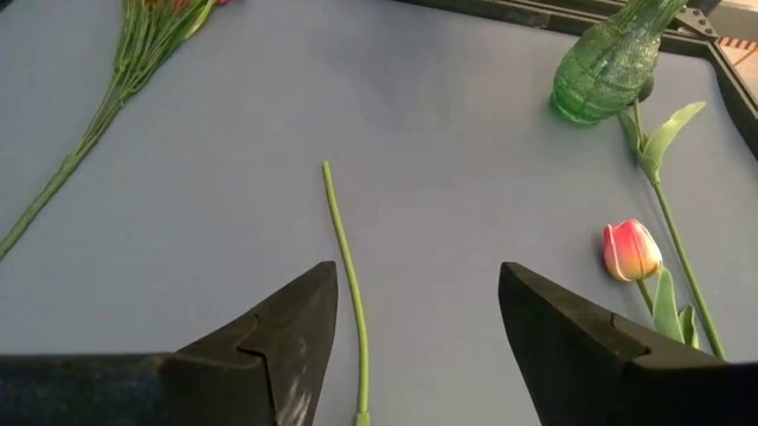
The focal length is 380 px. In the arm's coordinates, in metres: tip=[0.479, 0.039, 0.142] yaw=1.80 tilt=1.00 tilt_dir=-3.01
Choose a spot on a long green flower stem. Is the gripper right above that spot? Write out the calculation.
Long green flower stem: at (364, 379)
Spot straight below the gripper: (370, 384)
Gap right in the image ≈ -0.003 m
Gap up in the image ≈ 0.003 m
Image right, in the arm's axes = (cos(yaw), sin(yaw)) = (cos(1.80), sin(1.80)) = (-0.227, 0.974)
Image up, in the arm's axes = (-sin(yaw), cos(yaw)) = (-0.974, -0.227)
Move = gap right × image right + gap up × image up = -0.003 × (-0.227, 0.974) + 0.003 × (-0.974, -0.227) = (-0.002, -0.004) m
Goal = tip + move = (0.479, 0.039) + (-0.002, -0.004) = (0.477, 0.035) m
Length of the move = √((-0.002)² + (-0.004)²) = 0.004 m
Lined up (within 0.02 m)? 0.004 < 0.02, so yes
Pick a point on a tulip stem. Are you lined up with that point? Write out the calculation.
Tulip stem: at (641, 283)
Spot straight below the gripper: (370, 384)
Gap right in the image ≈ 0.197 m
Gap up in the image ≈ 0.072 m
Image right, in the arm's axes = (cos(yaw), sin(yaw)) = (cos(1.80), sin(1.80)) = (-0.227, 0.974)
Image up, in the arm's axes = (-sin(yaw), cos(yaw)) = (-0.974, -0.227)
Move = gap right × image right + gap up × image up = 0.197 × (-0.227, 0.974) + 0.072 × (-0.974, -0.227) = (-0.115, 0.176) m
Goal = tip + move = (0.479, 0.039) + (-0.115, 0.176) = (0.364, 0.215) m
Length of the move = √((-0.115)² + 0.176²) = 0.210 m
Lined up (within 0.02 m)? 0.210 ≥ 0.02, so no
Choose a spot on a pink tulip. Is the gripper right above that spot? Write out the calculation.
Pink tulip: at (630, 249)
Spot straight below the gripper: (370, 384)
Gap right in the image ≈ 0.184 m
Gap up in the image ≈ 0.090 m
Image right, in the arm's axes = (cos(yaw), sin(yaw)) = (cos(1.80), sin(1.80)) = (-0.227, 0.974)
Image up, in the arm's axes = (-sin(yaw), cos(yaw)) = (-0.974, -0.227)
Move = gap right × image right + gap up × image up = 0.184 × (-0.227, 0.974) + 0.090 × (-0.974, -0.227) = (-0.129, 0.159) m
Goal = tip + move = (0.479, 0.039) + (-0.129, 0.159) = (0.350, 0.198) m
Length of the move = √((-0.129)² + 0.159²) = 0.205 m
Lined up (within 0.02 m)? 0.205 ≥ 0.02, so no
